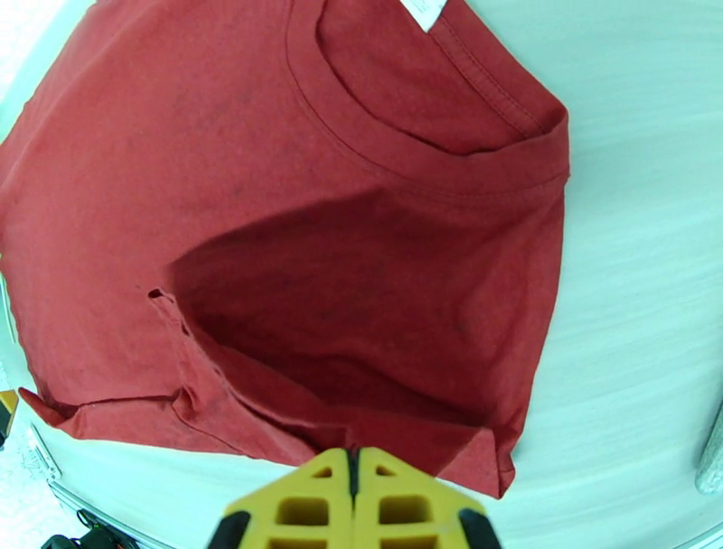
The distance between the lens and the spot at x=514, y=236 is 15.4 cm.
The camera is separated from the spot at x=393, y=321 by 17.9 cm.
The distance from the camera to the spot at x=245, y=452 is 22.6 cm.
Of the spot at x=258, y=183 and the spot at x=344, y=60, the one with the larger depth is the spot at x=258, y=183.
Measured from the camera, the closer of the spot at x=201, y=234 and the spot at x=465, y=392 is the spot at x=465, y=392.
